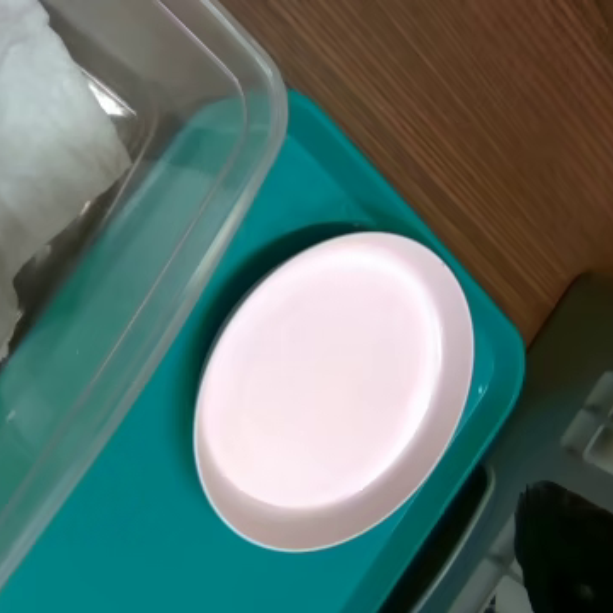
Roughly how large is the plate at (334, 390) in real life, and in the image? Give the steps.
Actual span ~ 18.5 cm
Edge pixels: (270, 547), (395, 236)
Span in the image = sqrt((395 - 270)**2 + (547 - 236)**2) = 335 px
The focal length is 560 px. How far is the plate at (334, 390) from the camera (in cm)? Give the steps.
Distance from the camera = focal length * actual span / span in the image = 560 * 18.5 / 335 = 30.9 cm
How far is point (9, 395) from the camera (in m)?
0.233
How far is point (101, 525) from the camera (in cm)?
28.0
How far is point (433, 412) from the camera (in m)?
0.348
